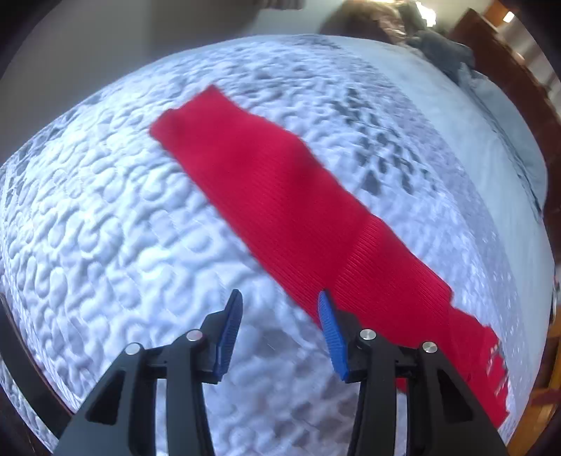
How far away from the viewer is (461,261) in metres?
0.232

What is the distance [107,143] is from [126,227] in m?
0.097

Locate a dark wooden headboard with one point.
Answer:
(508, 70)

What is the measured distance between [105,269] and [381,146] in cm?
31.7

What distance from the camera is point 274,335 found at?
144mm

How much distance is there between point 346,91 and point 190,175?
0.847 ft

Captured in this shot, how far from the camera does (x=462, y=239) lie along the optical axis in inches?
9.70

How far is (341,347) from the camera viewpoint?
7.2 centimetres

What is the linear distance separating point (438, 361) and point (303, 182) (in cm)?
16.3

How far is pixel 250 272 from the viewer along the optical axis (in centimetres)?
15.1

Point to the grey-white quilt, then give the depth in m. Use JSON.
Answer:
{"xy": [105, 228], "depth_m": 0.127}

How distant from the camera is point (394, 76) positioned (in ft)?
1.133

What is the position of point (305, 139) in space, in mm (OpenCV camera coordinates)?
(26, -101, 200)

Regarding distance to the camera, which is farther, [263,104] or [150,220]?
[263,104]

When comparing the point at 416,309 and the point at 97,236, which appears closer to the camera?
the point at 97,236

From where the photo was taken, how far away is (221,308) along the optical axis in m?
0.138

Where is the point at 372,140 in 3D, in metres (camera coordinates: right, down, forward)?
(0.117, -0.124, 0.233)

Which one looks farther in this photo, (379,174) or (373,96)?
(373,96)

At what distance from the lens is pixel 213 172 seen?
0.164 m
